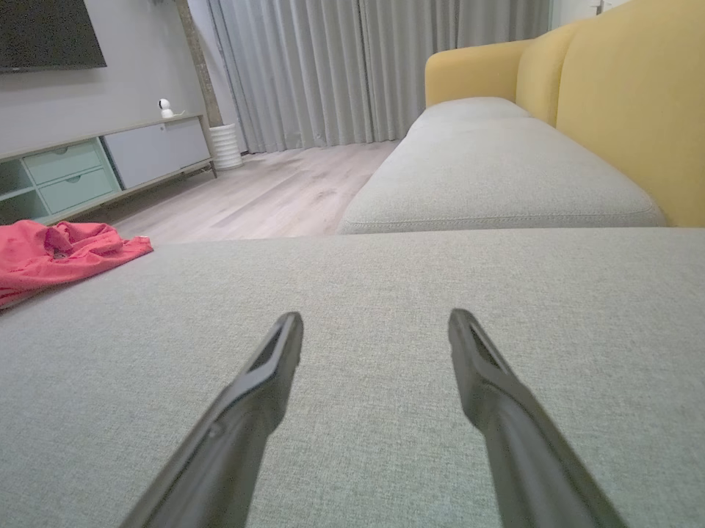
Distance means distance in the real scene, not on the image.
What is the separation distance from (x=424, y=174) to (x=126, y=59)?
9.755 feet

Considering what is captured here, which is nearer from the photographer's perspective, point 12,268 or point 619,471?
point 619,471

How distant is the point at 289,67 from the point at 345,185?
2.111 meters

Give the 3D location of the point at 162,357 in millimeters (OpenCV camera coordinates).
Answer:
(-150, 74, 287)

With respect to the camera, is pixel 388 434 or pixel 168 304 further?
pixel 168 304

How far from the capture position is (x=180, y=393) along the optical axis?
0.248m

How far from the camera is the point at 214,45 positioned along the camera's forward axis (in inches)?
147.70

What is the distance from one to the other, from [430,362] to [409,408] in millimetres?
39

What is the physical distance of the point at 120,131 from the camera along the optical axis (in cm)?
227.1

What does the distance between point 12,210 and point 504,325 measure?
7.711ft

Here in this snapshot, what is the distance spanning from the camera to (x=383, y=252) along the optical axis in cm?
40.0

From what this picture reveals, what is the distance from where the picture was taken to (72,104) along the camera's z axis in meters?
2.374

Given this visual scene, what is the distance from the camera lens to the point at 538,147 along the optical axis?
86.3 centimetres

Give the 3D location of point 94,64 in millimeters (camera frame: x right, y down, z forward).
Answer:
(-1640, -1267, 2413)

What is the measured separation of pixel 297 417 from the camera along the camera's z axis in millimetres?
213

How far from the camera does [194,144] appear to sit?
2910mm

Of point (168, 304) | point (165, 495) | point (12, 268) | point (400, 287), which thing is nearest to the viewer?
point (165, 495)

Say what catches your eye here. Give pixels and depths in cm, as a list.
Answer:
- low cabinet (84,169): 207.8 cm
